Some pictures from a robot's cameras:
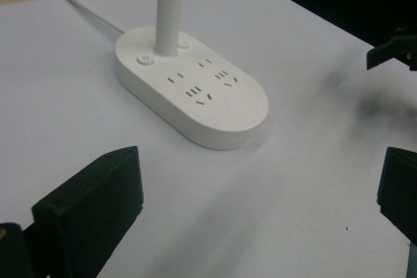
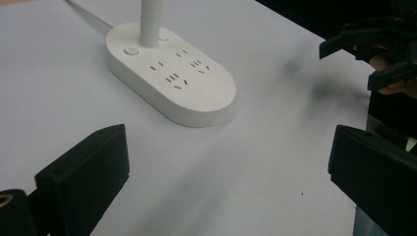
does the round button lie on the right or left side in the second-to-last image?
left
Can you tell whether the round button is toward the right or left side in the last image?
left
